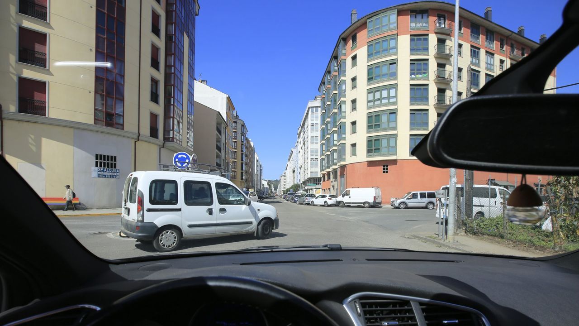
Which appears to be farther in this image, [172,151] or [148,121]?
[172,151]

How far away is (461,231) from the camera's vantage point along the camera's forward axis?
11.1m

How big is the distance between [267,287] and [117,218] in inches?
288

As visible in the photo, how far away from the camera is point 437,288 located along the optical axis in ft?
7.20

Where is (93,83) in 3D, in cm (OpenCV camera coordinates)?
(-430, -174, 660)

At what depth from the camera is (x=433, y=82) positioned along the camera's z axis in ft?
39.8

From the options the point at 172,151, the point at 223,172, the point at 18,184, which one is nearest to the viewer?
the point at 18,184

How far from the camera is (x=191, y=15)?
32.6m

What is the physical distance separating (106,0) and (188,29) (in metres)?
25.9

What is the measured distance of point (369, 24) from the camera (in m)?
24.2

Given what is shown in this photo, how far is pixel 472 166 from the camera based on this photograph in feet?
3.30

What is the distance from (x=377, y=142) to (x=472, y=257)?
23.6m

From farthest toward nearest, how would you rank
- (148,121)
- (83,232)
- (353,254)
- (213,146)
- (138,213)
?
(213,146) > (148,121) > (138,213) > (83,232) > (353,254)

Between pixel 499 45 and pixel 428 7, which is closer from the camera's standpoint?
pixel 499 45

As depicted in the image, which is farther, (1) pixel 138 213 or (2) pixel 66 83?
(1) pixel 138 213

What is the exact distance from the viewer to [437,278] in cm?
257

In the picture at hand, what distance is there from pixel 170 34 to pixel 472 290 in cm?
2896

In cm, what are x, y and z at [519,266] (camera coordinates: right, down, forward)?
(244, 110, 319)

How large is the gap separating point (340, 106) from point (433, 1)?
3353cm

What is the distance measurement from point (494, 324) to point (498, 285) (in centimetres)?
66

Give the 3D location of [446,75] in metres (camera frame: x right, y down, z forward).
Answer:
(5.53, -3.08, 10.59)

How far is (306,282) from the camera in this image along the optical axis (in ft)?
6.64

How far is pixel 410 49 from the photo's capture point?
50.9 ft
